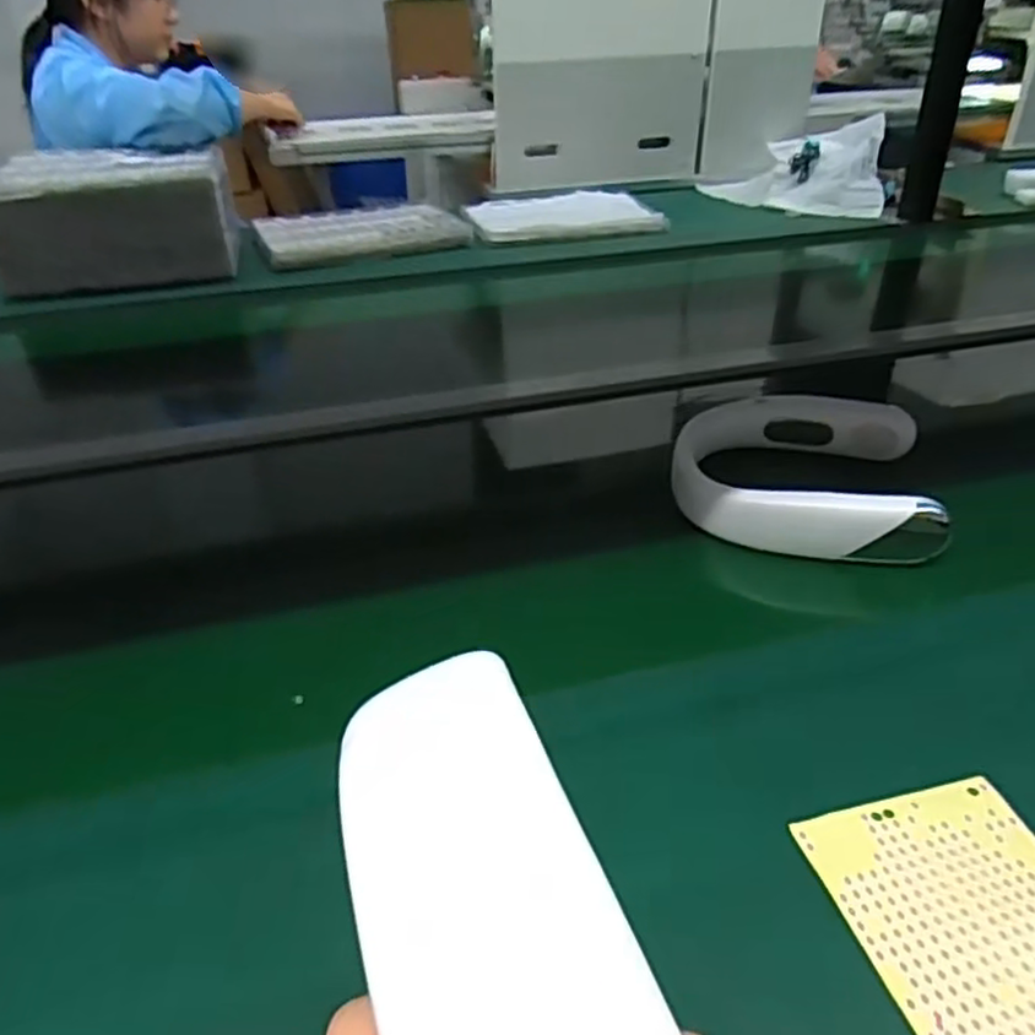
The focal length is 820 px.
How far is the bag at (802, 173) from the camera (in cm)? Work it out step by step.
Edge pixels: (695, 187), (883, 190)
Actual size ≈ 35.1 cm
Size in pixels = √((883 - 695)² + (190 - 187)²) = 188 px
Depth = focal length × actual size / size in pixels = 820 × 35.1 / 188 = 153.1 cm
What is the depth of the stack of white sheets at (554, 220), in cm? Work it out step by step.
Edge pixels: (475, 230), (662, 212)
Actual size ≈ 32.8 cm
Size in pixels = √((662 - 475)² + (230 - 212)²) = 188 px
Depth = focal length × actual size / size in pixels = 820 × 32.8 / 188 = 143.1 cm
